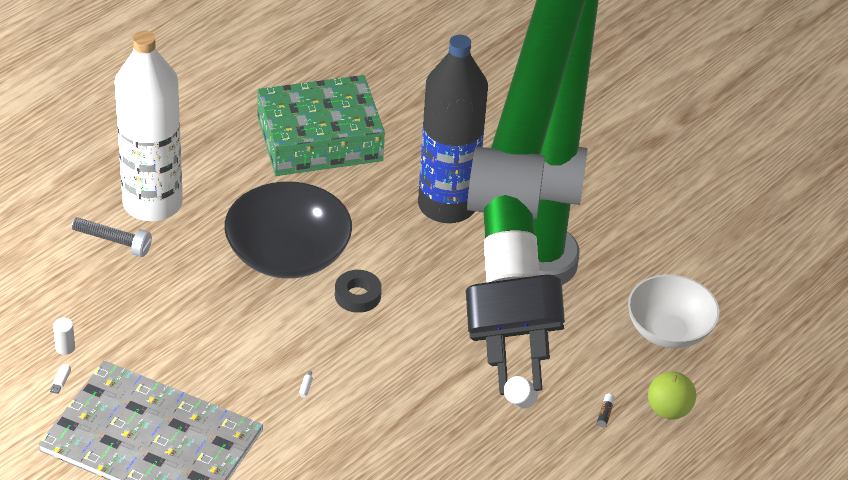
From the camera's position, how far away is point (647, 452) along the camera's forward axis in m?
2.944

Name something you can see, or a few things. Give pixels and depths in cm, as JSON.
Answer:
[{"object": "bottle", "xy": [451, 133], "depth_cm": 310.3}, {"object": "bowl", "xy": [673, 310], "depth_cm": 312.2}]

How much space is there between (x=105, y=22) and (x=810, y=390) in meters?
1.271

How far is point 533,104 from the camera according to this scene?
272.5cm

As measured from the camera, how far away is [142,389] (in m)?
2.960

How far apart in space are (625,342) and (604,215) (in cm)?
25.2

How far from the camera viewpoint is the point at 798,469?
2.936 metres

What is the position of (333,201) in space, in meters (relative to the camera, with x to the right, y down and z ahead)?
(-0.131, -0.056, 3.181)

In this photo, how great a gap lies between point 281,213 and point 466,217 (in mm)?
272

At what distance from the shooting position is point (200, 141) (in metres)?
3.327

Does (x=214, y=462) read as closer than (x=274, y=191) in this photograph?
Yes

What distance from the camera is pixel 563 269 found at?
3.129 m

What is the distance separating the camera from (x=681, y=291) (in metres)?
3.121

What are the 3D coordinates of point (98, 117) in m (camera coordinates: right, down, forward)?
(-0.496, -0.187, 3.353)

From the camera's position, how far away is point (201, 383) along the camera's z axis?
299.0cm

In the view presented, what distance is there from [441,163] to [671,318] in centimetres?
39.4
